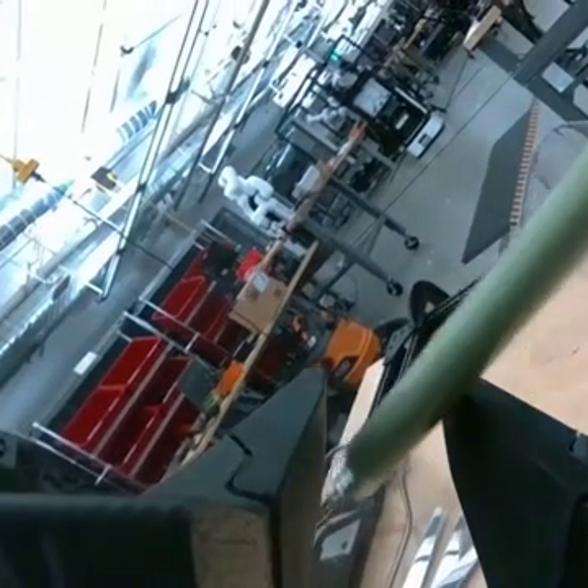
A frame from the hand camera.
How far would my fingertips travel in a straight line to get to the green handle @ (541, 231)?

50 mm

